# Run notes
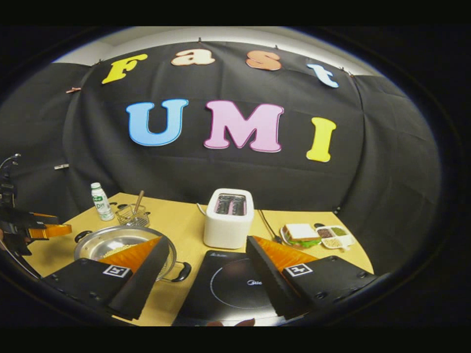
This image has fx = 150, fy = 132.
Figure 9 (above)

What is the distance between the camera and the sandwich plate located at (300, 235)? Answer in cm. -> ~40.6 cm.
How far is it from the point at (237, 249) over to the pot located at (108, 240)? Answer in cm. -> ~37.4 cm.
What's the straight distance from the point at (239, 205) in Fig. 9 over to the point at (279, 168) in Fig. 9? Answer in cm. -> ~39.0 cm.
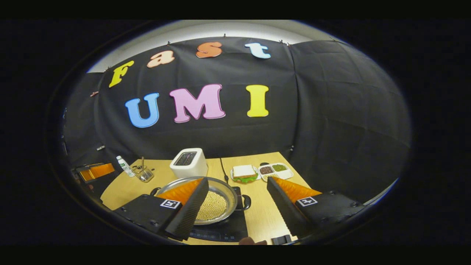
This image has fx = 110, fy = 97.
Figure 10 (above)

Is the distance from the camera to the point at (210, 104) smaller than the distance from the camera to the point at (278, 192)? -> No.
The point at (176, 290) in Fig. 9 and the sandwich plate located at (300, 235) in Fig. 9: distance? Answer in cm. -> ~39.6 cm.
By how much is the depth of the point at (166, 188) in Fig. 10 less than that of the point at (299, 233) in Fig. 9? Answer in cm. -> 10.6 cm.
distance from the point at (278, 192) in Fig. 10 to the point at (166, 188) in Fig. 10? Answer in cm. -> ~39.0 cm.
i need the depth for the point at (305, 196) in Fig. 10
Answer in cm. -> ~7.7 cm.
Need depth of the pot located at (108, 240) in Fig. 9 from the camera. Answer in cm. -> ~24.6 cm.
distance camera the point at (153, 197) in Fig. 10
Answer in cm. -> ~6.4 cm.
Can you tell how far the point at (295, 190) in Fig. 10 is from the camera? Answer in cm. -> ~9.5 cm.
